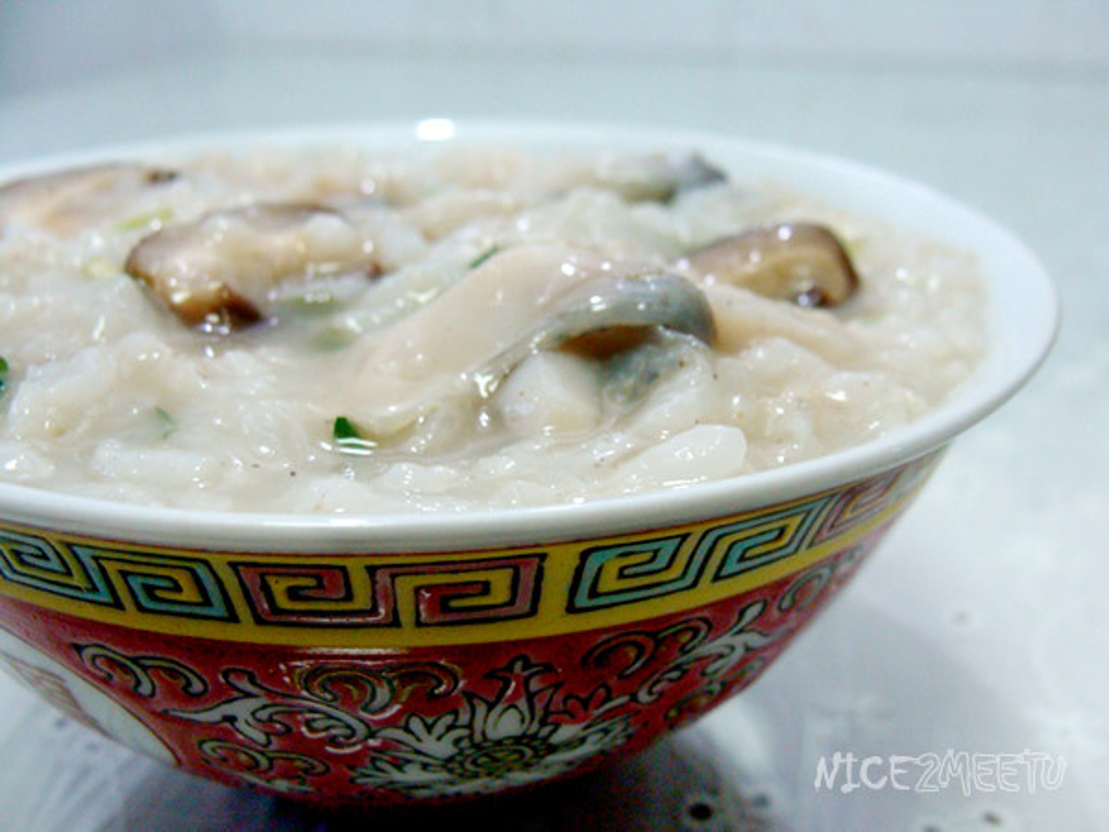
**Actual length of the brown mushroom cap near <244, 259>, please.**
It's 29 mm long.

